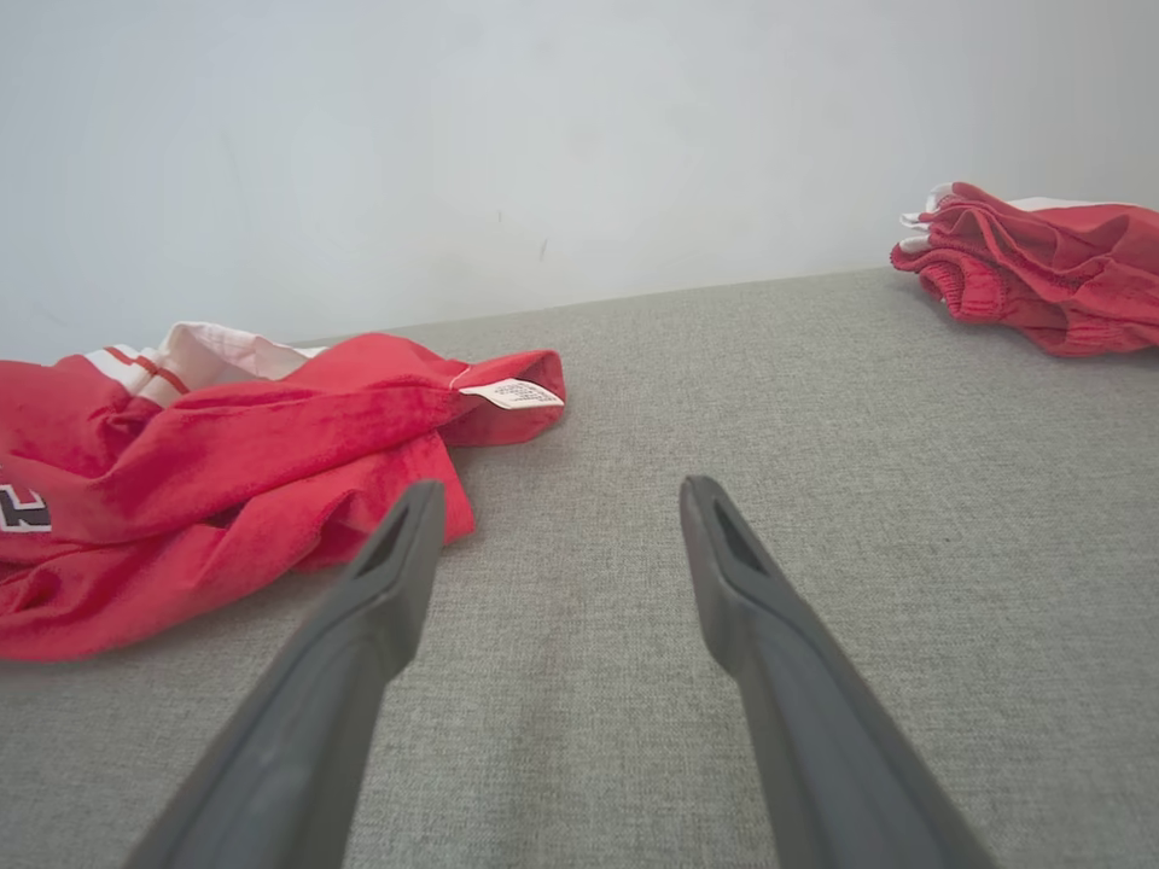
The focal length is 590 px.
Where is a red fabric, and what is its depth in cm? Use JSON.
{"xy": [1099, 275], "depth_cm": 23.7}
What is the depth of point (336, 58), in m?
0.487
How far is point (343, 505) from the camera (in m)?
0.200
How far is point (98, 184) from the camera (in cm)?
56.1
